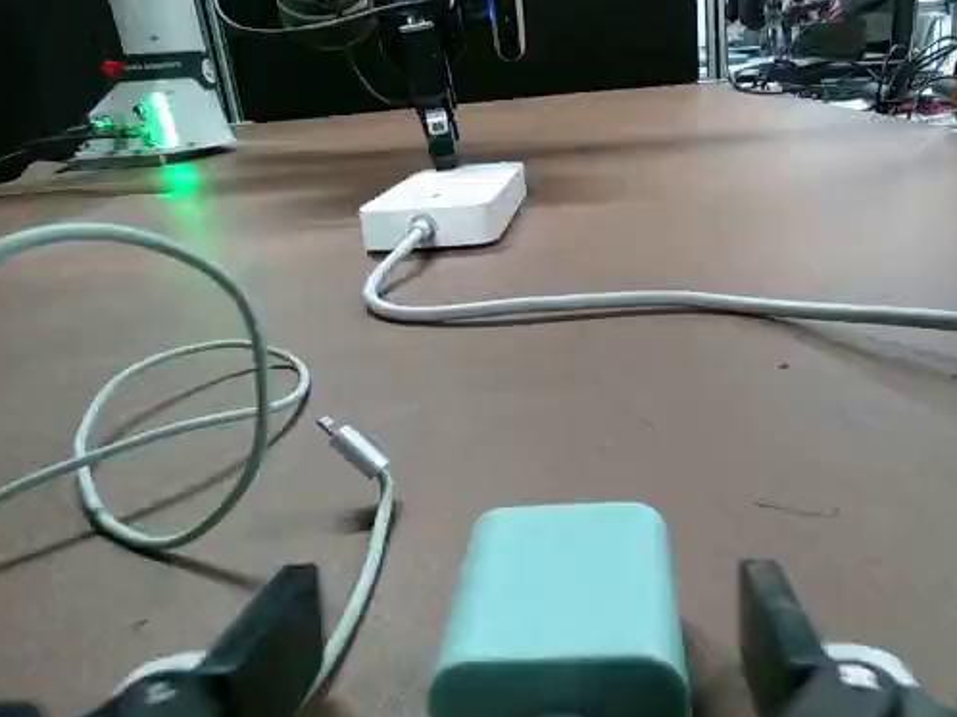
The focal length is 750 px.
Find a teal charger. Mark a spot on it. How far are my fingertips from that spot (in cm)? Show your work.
Where the fingertips would meet: pixel (536, 571), depth ≈ 15.6 cm
Teal charger: pixel (558, 602), depth ≈ 12.8 cm
Forward = object depth - fingertip depth = 12.8 - 15.6 = -2.8 cm
Right of the fingertips ≈ 0.5 cm
Down from the fingertips ≈ -0.4 cm
Total distance = √(forward² + right² + down²) = √((-2.8)² + 0.5² + (-0.4)²) = 2.9 cm
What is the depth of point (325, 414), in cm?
26.3
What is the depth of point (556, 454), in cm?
22.5
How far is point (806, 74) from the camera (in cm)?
144.5
